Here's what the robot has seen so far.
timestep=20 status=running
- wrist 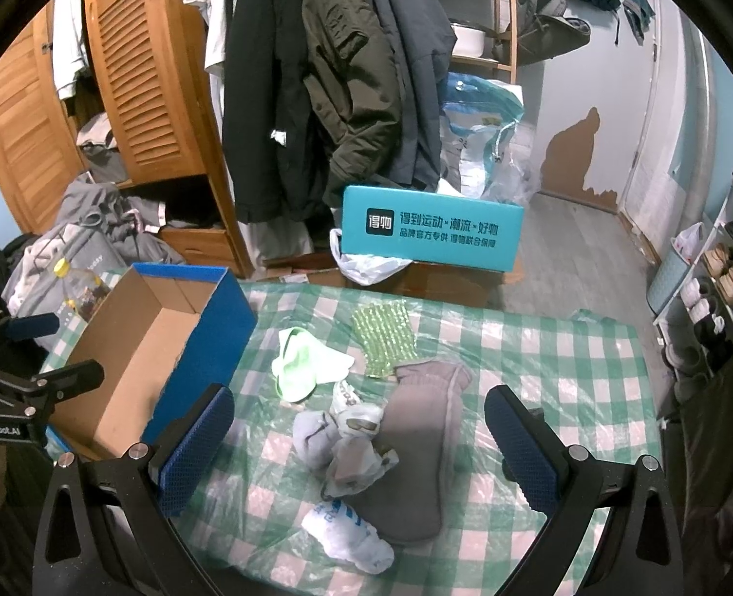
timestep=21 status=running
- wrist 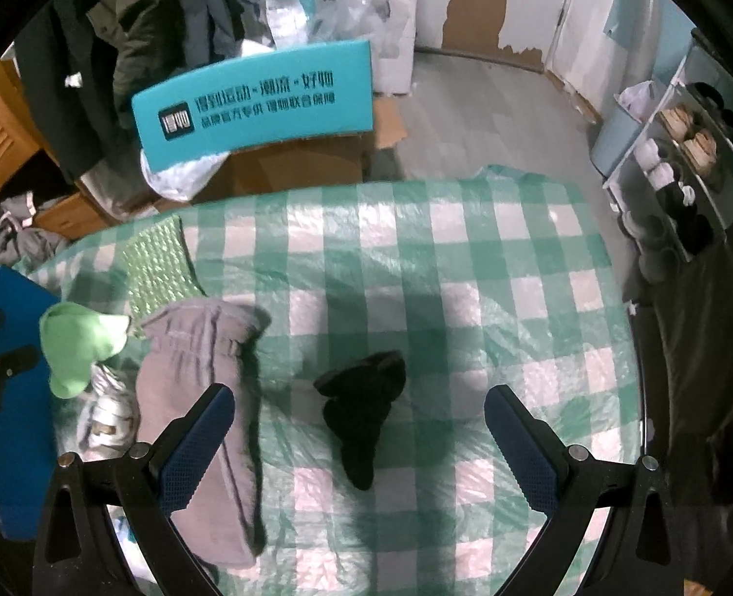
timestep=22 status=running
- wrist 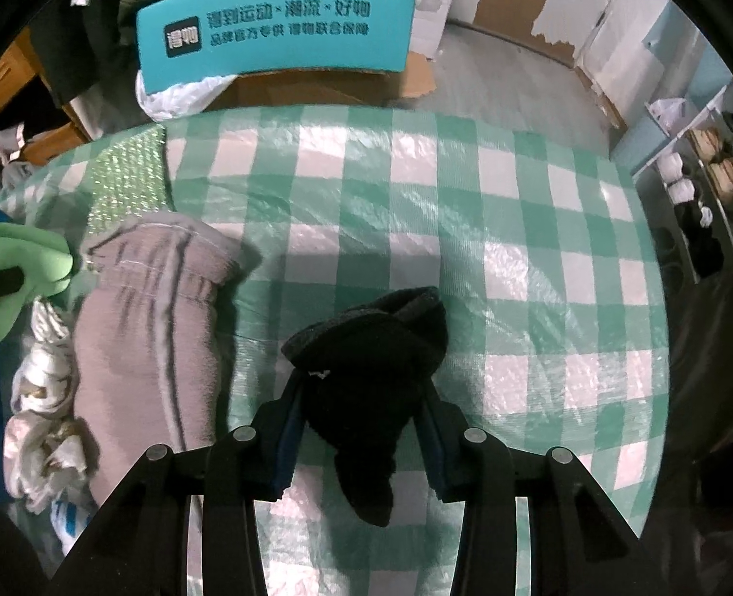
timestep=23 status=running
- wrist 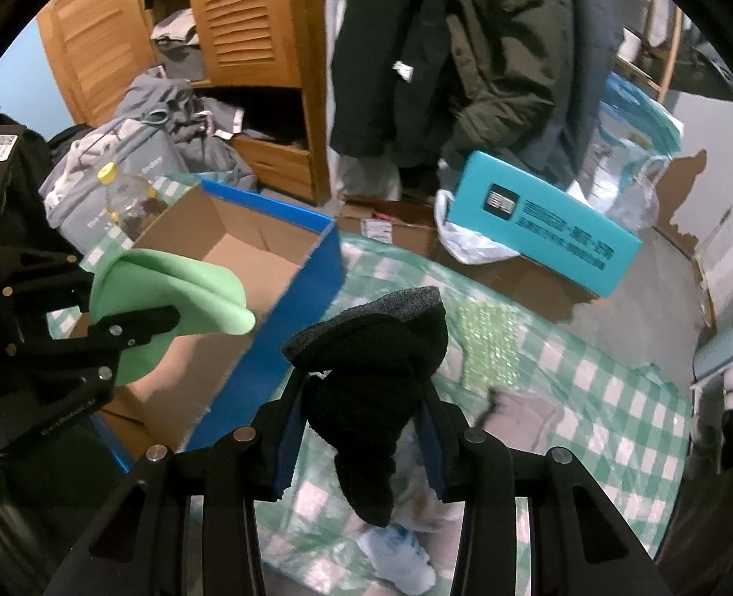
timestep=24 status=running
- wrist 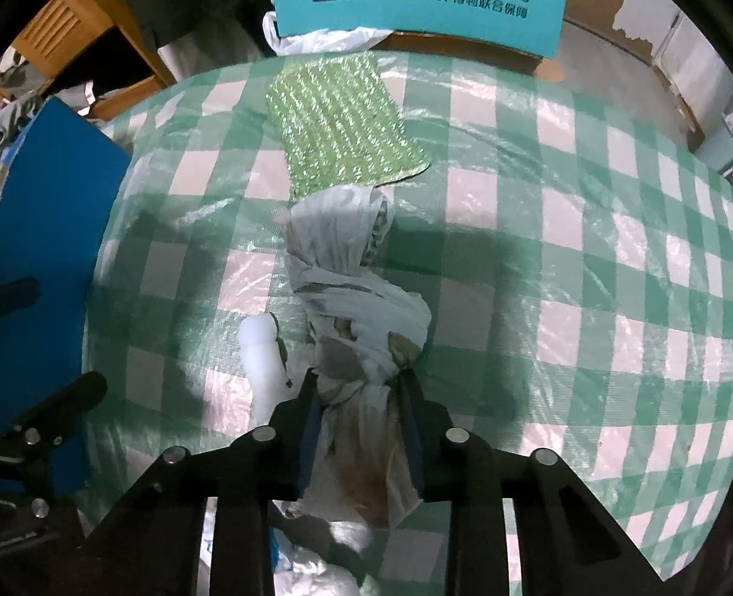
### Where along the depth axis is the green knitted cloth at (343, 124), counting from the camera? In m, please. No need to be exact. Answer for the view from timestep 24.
0.15

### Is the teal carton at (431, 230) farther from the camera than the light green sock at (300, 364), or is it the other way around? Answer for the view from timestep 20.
teal carton

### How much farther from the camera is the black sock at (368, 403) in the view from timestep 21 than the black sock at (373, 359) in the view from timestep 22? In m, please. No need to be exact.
0.08

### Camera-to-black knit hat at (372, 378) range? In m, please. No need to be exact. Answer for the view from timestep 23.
0.10

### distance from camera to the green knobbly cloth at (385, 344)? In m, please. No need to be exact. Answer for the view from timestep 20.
0.39

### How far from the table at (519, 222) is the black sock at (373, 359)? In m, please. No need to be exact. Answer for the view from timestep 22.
0.15

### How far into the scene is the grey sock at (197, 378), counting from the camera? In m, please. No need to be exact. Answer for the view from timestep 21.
0.17

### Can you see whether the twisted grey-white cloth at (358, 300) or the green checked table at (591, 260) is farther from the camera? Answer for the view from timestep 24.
green checked table

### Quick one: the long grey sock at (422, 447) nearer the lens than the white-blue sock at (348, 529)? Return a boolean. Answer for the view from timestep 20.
False

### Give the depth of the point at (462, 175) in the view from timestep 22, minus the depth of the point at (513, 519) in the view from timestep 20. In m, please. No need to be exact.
-0.06

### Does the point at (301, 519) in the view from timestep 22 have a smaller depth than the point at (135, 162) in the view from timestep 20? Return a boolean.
True

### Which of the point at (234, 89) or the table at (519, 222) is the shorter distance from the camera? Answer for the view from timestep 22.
table at (519, 222)

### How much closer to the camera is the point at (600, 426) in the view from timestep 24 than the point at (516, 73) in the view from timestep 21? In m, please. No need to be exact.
0.89

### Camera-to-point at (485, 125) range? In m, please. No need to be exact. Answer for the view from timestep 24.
0.16

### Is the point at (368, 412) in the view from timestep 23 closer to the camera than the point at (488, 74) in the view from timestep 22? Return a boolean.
True

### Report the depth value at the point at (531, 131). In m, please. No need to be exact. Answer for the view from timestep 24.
0.15

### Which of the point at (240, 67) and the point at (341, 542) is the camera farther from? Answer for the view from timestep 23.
point at (240, 67)

